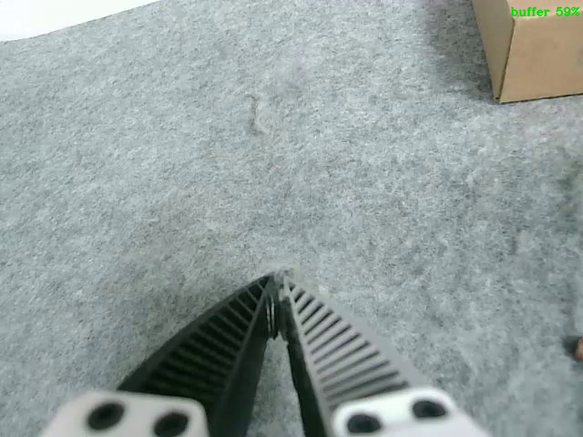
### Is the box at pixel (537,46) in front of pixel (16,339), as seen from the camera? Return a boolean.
True

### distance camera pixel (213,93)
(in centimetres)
30.8 cm or so.

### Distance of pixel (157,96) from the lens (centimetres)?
Pixel (157,96) sits about 32.6 cm away.

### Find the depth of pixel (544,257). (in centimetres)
17.9 cm.

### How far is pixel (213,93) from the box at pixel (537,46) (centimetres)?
approx 20.9 cm

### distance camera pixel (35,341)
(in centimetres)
It's roughly 22.6 cm from the lens.

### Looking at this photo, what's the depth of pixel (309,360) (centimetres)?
9.3 cm or so.

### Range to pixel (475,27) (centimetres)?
Close to 27.1 cm.

